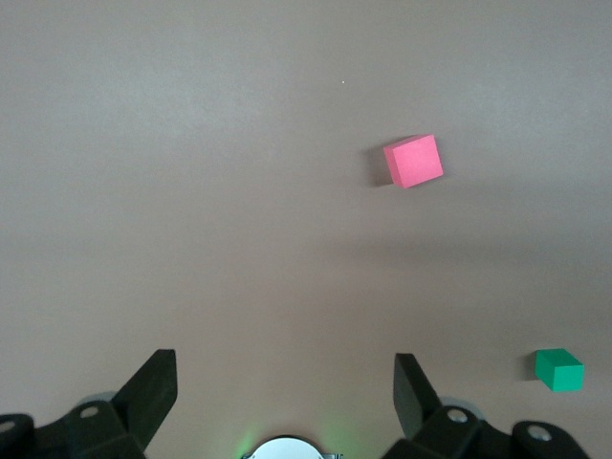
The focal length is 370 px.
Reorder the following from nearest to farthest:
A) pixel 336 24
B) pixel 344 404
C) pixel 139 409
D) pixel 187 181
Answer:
pixel 139 409 → pixel 336 24 → pixel 187 181 → pixel 344 404

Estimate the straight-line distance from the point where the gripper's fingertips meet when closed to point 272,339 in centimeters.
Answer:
50.3

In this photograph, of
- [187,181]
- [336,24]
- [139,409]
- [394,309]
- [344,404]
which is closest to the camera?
[139,409]

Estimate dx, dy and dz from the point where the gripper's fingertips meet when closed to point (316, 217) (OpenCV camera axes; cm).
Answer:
(2.3, -8.8, 43.1)

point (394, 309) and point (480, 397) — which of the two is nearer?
point (394, 309)

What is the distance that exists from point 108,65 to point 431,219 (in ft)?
1.78

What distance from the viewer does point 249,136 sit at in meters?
0.56

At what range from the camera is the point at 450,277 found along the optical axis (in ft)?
2.05

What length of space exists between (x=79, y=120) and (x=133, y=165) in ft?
0.33

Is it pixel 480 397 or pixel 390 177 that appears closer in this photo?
pixel 390 177

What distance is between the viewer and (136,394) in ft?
0.38

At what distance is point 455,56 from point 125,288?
25.03 inches

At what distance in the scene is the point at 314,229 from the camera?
23.60 inches

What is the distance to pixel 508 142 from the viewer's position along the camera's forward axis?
56.8 cm

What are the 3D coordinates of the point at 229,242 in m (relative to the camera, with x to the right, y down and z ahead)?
(-0.129, 0.014, 0.604)

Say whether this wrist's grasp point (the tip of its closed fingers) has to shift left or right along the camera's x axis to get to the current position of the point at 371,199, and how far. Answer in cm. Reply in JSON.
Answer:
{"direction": "right", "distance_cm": 10.9}

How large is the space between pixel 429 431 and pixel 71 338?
2.362 ft

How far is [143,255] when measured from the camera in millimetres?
609

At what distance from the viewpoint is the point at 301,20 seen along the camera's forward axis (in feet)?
1.71

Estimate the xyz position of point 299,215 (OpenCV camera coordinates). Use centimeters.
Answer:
(-1.5, -2.9, 59.4)

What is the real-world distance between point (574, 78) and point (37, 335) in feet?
3.17

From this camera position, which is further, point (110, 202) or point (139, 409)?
point (110, 202)

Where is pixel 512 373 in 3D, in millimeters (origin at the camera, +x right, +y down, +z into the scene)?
(371, 255, 672)

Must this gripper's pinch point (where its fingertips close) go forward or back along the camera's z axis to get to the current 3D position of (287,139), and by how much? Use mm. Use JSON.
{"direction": "forward", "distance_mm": 399}

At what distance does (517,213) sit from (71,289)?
0.75 m

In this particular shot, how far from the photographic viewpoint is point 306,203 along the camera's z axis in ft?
1.93

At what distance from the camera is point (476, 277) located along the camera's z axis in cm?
62.4
